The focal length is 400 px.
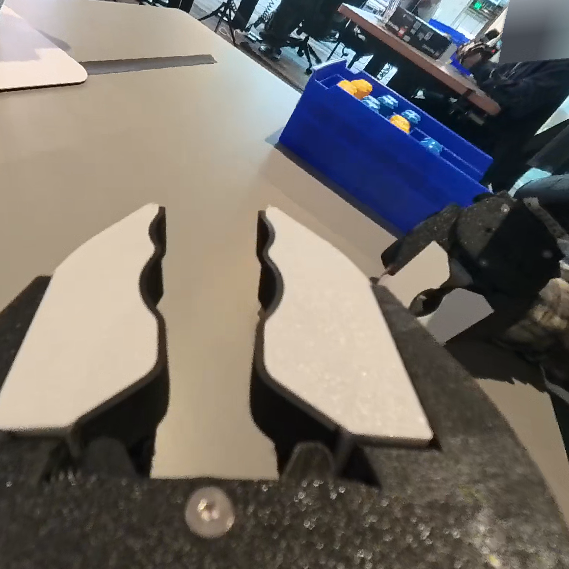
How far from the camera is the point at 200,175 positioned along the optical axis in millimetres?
370

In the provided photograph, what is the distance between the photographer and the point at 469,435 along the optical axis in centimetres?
7.2

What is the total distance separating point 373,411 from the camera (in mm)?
73

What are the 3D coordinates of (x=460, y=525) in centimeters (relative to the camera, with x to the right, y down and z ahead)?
(2.2, 3.1, 6.2)

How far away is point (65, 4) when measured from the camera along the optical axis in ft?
1.481

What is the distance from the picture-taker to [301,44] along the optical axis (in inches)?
161.96

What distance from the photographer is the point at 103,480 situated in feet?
0.171

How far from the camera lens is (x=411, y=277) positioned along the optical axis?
1.005ft

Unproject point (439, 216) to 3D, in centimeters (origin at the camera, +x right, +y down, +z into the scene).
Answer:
(10.8, -5.4, 31.1)

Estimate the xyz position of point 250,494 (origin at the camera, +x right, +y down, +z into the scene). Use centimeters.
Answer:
(-0.5, 2.7, 5.5)

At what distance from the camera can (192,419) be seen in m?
0.217

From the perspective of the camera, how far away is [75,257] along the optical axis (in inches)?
3.57
